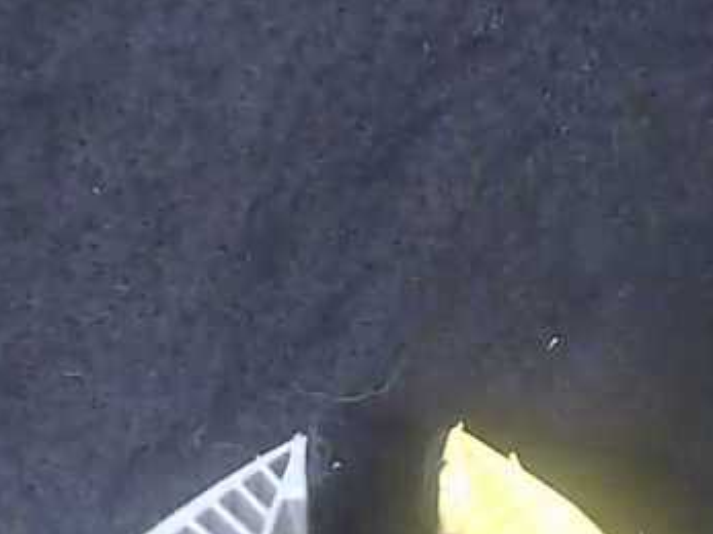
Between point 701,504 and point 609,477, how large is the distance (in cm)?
1.4

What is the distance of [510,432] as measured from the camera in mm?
134

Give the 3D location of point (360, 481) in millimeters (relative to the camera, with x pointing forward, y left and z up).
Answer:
(134, -1, -31)

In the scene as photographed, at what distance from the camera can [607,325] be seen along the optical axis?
5.32 inches

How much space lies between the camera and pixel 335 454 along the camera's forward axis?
13.5 centimetres

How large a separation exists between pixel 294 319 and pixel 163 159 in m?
0.030

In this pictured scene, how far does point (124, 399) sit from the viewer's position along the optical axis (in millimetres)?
137

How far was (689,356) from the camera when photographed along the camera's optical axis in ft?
0.441

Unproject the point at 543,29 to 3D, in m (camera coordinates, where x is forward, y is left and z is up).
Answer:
(0.139, -0.028, 0.035)

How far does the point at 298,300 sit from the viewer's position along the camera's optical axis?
0.449 ft

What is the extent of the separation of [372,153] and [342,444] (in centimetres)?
4.3

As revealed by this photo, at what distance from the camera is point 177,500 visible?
135 mm

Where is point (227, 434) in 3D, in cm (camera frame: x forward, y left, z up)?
(13.6, 1.9, -2.4)

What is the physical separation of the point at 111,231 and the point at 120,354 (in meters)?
0.018

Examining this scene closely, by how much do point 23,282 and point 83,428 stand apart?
0.023 m

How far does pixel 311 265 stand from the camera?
0.137m

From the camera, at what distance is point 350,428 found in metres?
0.135

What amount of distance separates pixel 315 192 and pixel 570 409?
49 millimetres
